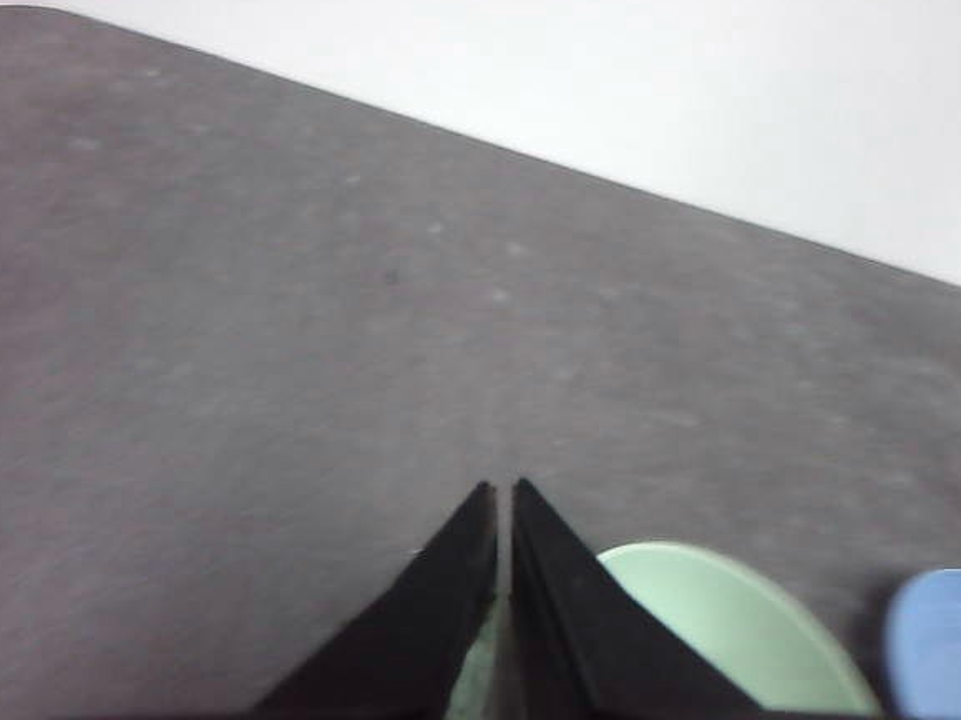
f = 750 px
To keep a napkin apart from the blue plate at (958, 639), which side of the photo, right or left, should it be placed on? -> left
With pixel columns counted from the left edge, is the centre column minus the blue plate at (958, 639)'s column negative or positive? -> negative
